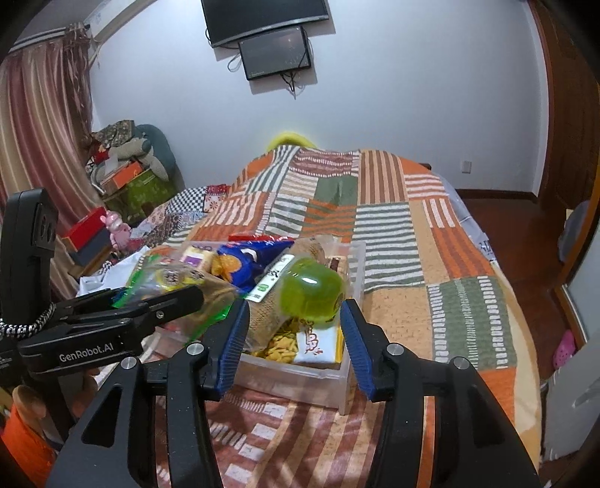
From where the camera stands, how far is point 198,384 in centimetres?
6.3

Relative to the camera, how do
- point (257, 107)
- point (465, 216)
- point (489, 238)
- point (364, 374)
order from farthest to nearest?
1. point (257, 107)
2. point (489, 238)
3. point (465, 216)
4. point (364, 374)

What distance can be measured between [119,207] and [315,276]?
1745mm

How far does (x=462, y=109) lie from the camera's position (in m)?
1.008

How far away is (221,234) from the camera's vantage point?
1.639ft

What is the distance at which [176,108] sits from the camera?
1.298 meters

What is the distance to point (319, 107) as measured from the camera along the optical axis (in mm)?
1232

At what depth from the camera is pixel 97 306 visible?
138 millimetres

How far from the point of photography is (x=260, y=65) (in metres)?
1.029

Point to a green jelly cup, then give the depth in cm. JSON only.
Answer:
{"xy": [311, 292], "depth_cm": 16.0}

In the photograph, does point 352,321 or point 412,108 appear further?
point 412,108

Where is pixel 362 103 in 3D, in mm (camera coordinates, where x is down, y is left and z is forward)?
(-887, -425, 1169)

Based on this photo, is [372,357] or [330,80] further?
[330,80]

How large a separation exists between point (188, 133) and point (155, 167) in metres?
0.345

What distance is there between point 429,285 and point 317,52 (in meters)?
1.416

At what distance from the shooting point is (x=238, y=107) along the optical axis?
1288 millimetres

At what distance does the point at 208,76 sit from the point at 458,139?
1741 mm

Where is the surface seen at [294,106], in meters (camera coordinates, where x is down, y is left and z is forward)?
(-0.887, -0.011, 1.247)

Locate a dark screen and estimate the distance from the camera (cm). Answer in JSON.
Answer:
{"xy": [275, 52], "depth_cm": 96.8}
